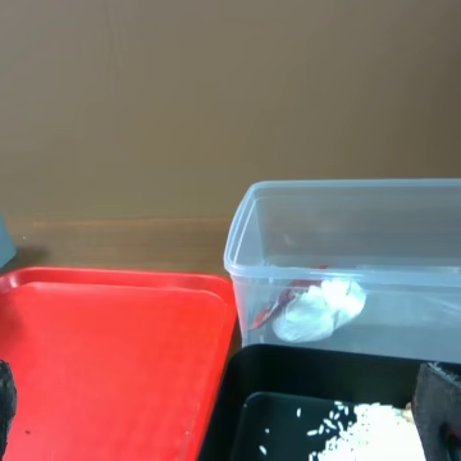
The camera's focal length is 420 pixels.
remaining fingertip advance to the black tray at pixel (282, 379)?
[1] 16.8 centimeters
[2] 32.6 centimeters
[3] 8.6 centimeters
[1] 16.8 centimeters

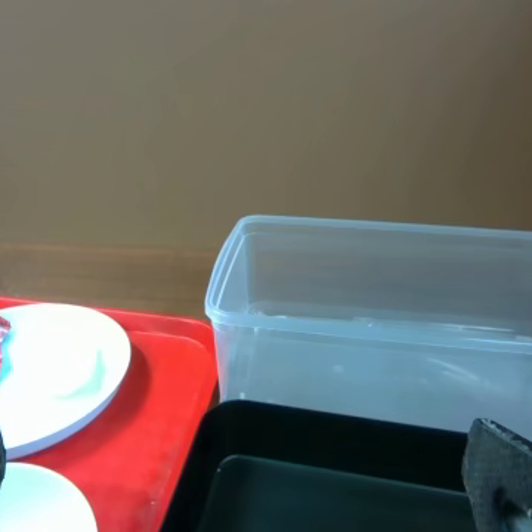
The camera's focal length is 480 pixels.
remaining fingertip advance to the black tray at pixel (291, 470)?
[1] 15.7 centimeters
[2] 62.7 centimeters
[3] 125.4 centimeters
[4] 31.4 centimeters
[1] 15.7 centimeters

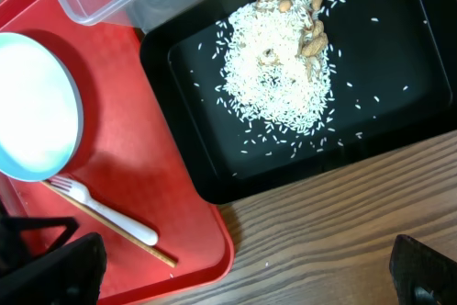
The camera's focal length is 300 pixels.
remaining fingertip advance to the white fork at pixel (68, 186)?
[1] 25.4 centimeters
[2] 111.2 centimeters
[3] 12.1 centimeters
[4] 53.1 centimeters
[1] 25.4 centimeters

